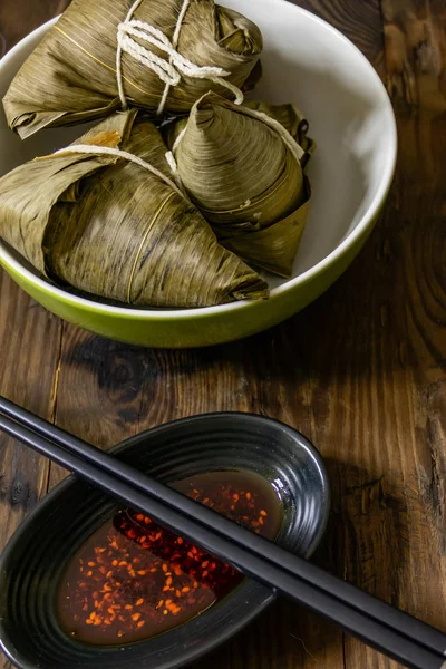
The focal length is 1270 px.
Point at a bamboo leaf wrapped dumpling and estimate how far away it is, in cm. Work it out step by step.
Position in the image: (245, 177)
Edges: (205, 95), (290, 273)
Size in the image = sqrt((290 - 205)^2 + (273 - 95)^2) = 197 px
Actual size ≈ 8.0 cm
Depth = focal length * actual size / size in the image = 1270 * 8.0 / 197 = 51.6 cm
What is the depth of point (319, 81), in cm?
57.9
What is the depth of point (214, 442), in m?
0.51
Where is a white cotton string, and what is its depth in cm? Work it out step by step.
Position in the image: (119, 155)
Edges: (61, 148), (183, 193)
Size in the image = sqrt((183 - 61)^2 + (193 - 148)^2) = 130 px
Actual size ≈ 5.3 cm
Depth = focal length * actual size / size in the image = 1270 * 5.3 / 130 = 51.8 cm
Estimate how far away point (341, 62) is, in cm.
56.7
